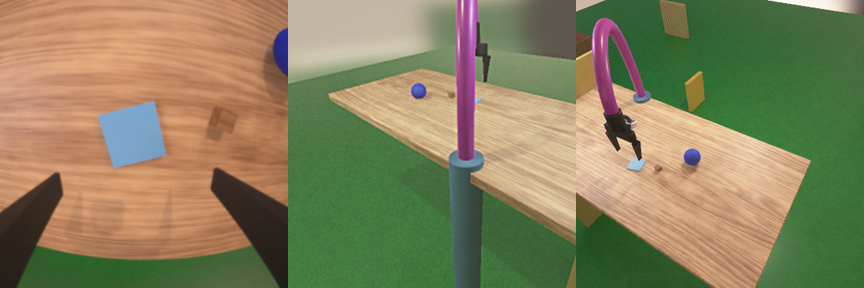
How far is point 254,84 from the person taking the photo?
0.555 ft

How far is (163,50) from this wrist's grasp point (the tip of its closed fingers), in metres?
0.130

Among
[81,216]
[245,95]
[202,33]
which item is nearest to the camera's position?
[202,33]

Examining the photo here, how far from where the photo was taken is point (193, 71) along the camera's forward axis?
16.1 centimetres

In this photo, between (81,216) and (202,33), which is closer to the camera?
(202,33)

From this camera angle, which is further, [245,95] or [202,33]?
[245,95]

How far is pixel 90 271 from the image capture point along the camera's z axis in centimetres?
145.4

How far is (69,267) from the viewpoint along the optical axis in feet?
4.703

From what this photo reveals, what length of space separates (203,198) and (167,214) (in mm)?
51

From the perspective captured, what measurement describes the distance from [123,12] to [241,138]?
19.5cm

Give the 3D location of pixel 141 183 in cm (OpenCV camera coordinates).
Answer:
(-0.3, 4.5, 19.2)

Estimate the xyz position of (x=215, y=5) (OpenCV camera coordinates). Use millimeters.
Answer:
(88, -158, 140)

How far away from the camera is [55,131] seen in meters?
0.167

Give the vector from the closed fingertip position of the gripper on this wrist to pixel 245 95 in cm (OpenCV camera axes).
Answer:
(12.4, -8.1, 6.8)

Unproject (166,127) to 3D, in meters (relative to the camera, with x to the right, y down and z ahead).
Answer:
(0.024, -0.017, 0.176)

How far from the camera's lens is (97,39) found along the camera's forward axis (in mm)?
145

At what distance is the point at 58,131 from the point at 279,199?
36.0cm

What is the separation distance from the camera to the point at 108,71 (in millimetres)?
155

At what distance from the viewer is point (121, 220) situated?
20.7 cm

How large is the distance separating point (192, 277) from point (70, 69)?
7.868 ft

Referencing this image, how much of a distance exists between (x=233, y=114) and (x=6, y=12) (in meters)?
0.295

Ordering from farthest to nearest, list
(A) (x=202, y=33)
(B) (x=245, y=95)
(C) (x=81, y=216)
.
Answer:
(C) (x=81, y=216) > (B) (x=245, y=95) > (A) (x=202, y=33)

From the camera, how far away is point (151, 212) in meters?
0.206

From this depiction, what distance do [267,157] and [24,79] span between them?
1.075 feet

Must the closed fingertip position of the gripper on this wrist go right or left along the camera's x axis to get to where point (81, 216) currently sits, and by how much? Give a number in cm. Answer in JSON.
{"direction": "left", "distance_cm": 7.8}
